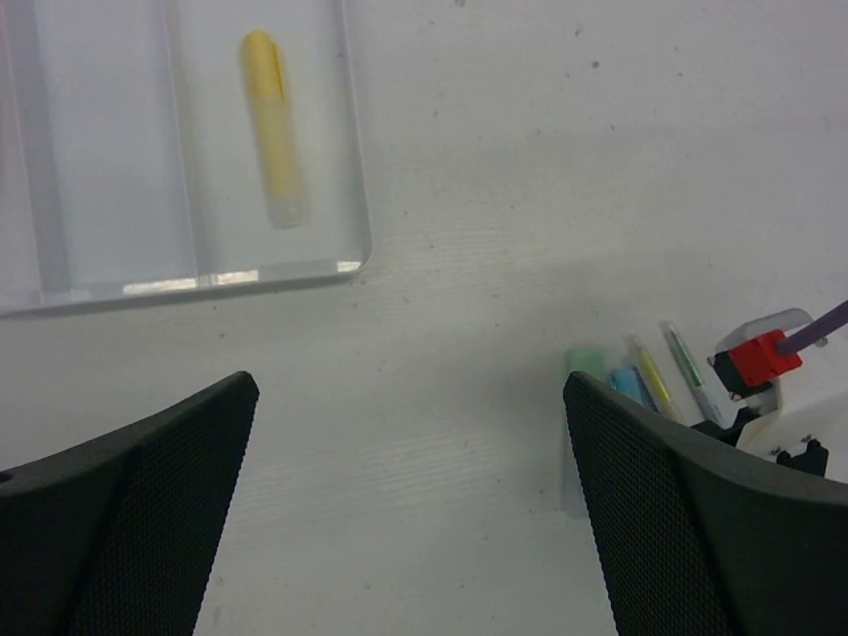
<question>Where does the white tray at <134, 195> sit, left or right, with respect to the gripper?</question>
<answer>left</answer>
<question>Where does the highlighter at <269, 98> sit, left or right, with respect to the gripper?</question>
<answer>left</answer>
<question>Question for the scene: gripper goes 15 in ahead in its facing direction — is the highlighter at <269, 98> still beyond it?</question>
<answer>no</answer>
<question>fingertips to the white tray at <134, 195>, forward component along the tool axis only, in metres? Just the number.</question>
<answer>0.186</answer>
